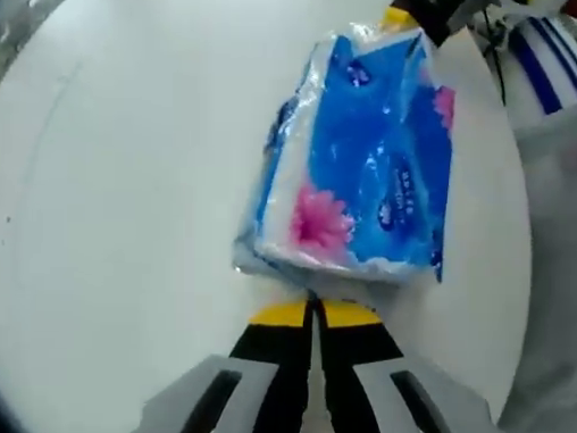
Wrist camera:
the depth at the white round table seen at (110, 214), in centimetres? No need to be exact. Roughly 15 cm.
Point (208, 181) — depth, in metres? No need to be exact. Approximately 0.16 m.
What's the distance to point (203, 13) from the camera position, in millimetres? Close to 199 mm.
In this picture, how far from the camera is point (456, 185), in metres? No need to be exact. About 0.17 m from the camera.
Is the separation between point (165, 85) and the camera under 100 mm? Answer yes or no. no
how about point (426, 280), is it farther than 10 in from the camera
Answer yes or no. no
